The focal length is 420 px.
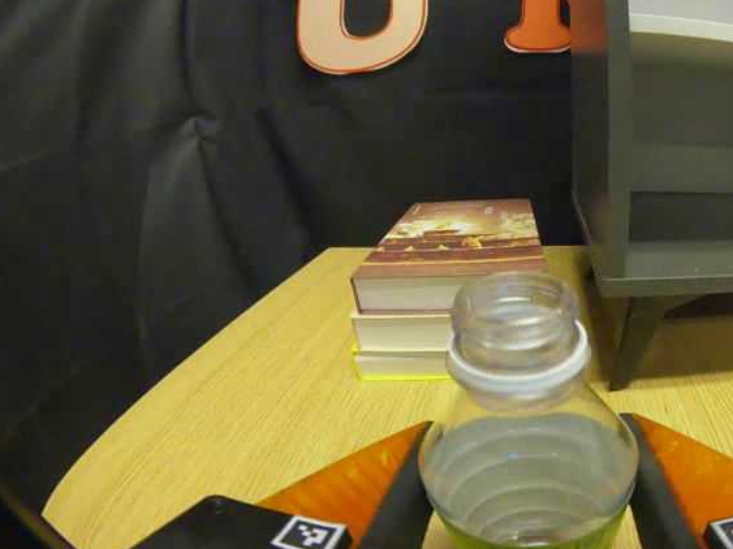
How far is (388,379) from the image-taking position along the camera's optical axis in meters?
0.430

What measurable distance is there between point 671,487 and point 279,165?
37.77 inches

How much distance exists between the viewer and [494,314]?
0.094 metres

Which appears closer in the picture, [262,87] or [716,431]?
[716,431]

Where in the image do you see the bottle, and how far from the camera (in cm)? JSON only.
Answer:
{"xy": [529, 468], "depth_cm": 9.1}

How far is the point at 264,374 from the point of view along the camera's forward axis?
48.1cm

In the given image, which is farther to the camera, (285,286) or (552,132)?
(285,286)

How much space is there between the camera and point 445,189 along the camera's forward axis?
0.754 meters

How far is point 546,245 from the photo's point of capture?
0.702m

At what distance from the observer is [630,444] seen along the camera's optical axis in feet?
0.305

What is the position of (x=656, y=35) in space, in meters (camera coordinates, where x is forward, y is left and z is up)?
(0.191, -0.185, 0.193)

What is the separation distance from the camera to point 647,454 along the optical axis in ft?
0.306

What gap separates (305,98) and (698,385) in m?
0.872

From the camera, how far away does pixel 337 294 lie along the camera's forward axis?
0.667m

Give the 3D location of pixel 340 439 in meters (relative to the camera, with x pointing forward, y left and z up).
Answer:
(0.359, 0.036, -0.168)

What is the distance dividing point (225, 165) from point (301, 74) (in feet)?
0.937

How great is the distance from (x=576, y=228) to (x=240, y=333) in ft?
1.949

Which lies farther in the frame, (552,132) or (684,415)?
(552,132)
